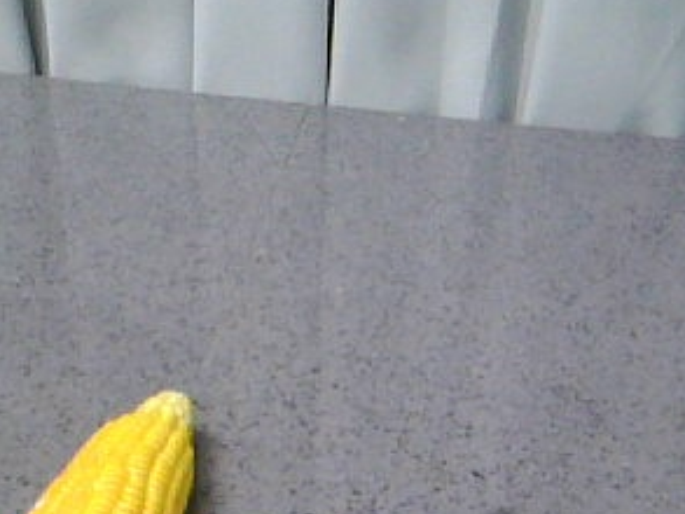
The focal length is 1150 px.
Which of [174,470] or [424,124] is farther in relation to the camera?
[424,124]

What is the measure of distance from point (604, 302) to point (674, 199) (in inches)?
5.21

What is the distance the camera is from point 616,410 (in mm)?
499

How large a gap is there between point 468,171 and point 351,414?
0.253 metres

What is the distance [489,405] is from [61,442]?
0.181m

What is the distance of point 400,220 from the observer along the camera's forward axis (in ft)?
2.099

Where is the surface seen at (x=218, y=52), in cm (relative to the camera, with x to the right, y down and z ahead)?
(-8.2, -13.4, 77.1)

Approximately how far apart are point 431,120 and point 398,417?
31.9cm

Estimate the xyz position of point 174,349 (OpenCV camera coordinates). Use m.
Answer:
(-0.076, 0.042, 0.520)

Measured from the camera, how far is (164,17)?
30.48 inches

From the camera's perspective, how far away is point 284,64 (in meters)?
0.769

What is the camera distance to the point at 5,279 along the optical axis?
565mm

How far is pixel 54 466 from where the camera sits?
448 millimetres

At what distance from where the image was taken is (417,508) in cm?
43.7

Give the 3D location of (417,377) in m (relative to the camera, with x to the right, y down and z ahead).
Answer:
(0.033, 0.054, 0.512)

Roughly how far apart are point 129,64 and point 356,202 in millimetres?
225

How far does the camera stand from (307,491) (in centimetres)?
44.2

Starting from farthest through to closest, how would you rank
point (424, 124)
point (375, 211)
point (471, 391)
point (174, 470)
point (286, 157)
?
point (424, 124) > point (286, 157) > point (375, 211) > point (471, 391) > point (174, 470)

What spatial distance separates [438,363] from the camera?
522 millimetres

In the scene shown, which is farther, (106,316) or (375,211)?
(375,211)

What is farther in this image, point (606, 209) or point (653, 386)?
point (606, 209)

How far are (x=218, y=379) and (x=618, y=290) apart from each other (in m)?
0.214

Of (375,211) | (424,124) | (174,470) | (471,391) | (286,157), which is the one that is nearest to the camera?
(174,470)
